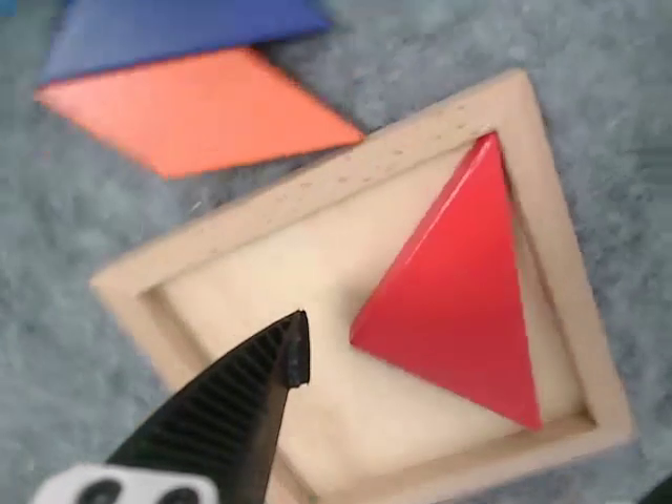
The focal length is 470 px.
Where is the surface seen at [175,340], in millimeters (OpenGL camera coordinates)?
(-52, -27, -145)

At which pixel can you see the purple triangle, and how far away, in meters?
[179, 26], 0.106 meters

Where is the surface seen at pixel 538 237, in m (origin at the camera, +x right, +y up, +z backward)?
(0.051, 0.004, -0.127)

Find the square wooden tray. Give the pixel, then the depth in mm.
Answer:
(315, 189), 120 mm

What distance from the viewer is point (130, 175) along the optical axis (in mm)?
128

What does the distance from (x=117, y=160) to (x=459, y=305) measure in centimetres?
10.1

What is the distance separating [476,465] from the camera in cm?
16.4

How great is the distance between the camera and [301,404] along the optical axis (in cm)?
16.0

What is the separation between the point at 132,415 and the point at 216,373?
0.08 meters

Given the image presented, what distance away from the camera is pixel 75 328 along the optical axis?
148 mm

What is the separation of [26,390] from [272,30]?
0.463 ft

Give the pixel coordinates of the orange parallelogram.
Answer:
(200, 110)

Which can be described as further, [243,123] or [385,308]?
[385,308]

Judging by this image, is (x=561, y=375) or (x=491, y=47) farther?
(x=561, y=375)

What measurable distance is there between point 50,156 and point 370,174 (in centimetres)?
8.4

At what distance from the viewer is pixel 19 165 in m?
0.13

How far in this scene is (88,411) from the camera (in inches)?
6.37

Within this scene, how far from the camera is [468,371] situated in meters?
0.14

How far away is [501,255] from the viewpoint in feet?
0.42

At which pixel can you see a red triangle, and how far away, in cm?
(457, 294), 13.3 cm

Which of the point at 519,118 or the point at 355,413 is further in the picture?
the point at 355,413
